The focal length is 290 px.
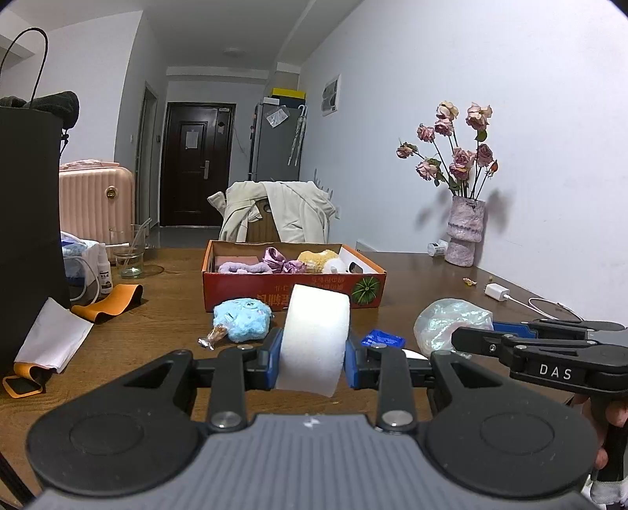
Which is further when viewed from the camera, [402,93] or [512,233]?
[402,93]

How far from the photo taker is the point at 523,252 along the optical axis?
2.527 ft

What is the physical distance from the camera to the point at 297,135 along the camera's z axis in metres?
3.13

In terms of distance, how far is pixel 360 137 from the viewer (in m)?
1.86

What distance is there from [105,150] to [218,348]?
9.187 feet

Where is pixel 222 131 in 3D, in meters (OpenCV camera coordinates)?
(-1.497, -2.161, 4.373)

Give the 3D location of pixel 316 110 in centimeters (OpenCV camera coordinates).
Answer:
(3.6, -154.6, 271.8)

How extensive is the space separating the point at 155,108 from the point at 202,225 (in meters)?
2.11

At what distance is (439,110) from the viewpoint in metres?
0.81

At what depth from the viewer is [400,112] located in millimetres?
1396

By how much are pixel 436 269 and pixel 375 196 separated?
3.086 ft

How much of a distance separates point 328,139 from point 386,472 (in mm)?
2639

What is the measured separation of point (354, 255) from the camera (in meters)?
0.67

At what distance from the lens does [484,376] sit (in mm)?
75

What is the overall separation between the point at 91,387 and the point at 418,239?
4.399ft

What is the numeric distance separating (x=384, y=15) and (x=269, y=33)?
189.5 cm

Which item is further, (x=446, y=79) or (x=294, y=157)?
(x=294, y=157)

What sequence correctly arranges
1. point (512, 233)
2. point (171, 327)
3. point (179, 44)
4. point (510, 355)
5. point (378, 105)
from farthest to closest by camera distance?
point (179, 44)
point (378, 105)
point (512, 233)
point (171, 327)
point (510, 355)

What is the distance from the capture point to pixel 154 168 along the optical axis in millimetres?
3980

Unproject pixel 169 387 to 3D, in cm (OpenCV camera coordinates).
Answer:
(-4.0, 3.5, 7.0)

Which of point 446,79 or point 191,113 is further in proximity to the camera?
point 191,113

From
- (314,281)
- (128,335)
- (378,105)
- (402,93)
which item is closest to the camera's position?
(128,335)

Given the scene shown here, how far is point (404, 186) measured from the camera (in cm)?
142.2
